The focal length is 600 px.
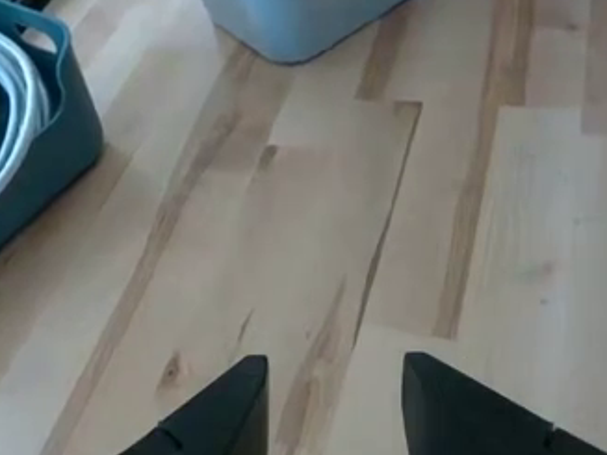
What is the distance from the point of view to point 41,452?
0.272m

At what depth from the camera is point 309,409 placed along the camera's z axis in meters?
0.262

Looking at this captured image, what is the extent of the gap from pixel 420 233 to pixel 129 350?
160 millimetres

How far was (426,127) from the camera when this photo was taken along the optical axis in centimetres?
36.0

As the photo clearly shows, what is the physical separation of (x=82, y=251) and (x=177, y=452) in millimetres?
306

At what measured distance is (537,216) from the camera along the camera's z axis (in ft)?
1.000

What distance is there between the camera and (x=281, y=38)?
401 mm

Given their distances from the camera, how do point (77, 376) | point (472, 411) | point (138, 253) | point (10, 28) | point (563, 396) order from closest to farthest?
1. point (472, 411)
2. point (563, 396)
3. point (77, 376)
4. point (138, 253)
5. point (10, 28)

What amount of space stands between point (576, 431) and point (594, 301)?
0.062 metres

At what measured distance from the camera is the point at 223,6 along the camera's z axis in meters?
0.433

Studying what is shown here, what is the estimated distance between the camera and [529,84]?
366 millimetres

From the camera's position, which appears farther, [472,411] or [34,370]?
[34,370]

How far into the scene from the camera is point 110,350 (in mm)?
301

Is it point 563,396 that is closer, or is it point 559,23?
point 563,396

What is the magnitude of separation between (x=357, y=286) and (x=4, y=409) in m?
0.188

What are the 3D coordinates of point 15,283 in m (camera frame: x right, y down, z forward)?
(-0.169, 0.033, 0.343)

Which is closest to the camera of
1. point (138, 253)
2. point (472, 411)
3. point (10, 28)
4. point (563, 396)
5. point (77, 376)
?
point (472, 411)

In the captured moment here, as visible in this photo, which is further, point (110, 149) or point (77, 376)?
point (110, 149)

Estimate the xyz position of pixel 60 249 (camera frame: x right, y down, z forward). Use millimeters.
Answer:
(-146, 13, 354)

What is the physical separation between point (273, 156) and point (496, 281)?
0.501ft

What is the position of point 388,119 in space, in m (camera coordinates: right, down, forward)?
(0.051, -0.064, 0.369)

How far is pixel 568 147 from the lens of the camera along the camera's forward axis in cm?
32.9

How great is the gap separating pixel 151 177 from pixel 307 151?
100 mm
